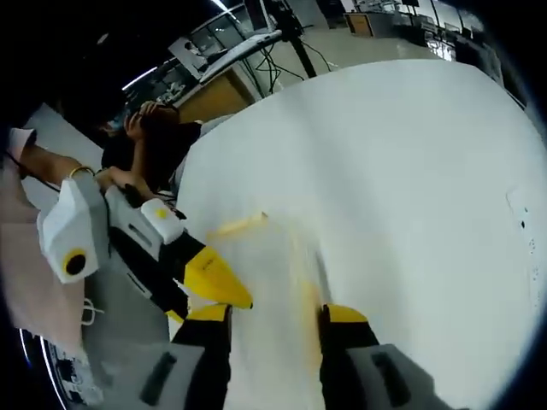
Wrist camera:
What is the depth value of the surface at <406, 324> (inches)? about 4.4 inches
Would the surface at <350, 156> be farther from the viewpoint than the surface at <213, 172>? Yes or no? no
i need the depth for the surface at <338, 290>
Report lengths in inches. about 6.3 inches
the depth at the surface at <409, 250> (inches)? about 5.5 inches
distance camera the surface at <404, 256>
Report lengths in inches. about 5.5 inches
